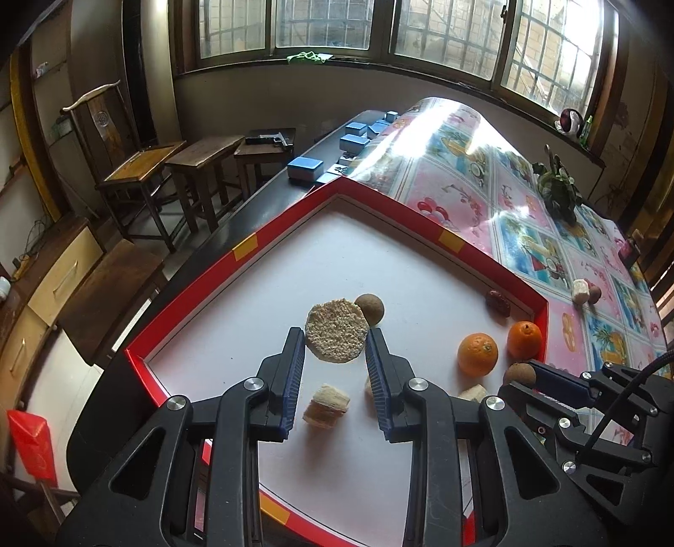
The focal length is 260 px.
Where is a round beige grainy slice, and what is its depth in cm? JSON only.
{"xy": [336, 335], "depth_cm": 11.4}
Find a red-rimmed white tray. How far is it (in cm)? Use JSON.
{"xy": [421, 280], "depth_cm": 22.4}
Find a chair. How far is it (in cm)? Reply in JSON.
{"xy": [139, 164], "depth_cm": 95.7}
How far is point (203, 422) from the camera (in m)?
0.063
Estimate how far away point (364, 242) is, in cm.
24.5
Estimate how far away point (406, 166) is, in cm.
32.0
